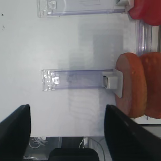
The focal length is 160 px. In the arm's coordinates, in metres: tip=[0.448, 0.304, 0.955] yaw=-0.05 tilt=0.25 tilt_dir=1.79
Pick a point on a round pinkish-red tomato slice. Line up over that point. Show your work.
Round pinkish-red tomato slice: pixel (151, 11)
Where the gripper would land: (72, 75)
Offset right in the picture ≈ 0.108 m
Offset up in the picture ≈ 0.096 m
Picture right, in the arm's axes = (cos(yaw), sin(yaw)) = (cos(-0.05), sin(-0.05)) = (0.999, -0.050)
Picture up, in the arm's axes = (-sin(yaw), cos(yaw)) = (0.050, 0.999)
Move = offset right × picture right + offset up × picture up = 0.108 × (0.999, -0.050) + 0.096 × (0.050, 0.999) = (0.113, 0.091) m
Target = tip + move = (0.448, 0.304) + (0.113, 0.091) = (0.561, 0.395) m
Distance to move = √(0.113² + 0.091²) = 0.145 m
Lined up before the move (within 0.02 m)? 0.145 ≥ 0.02, so no
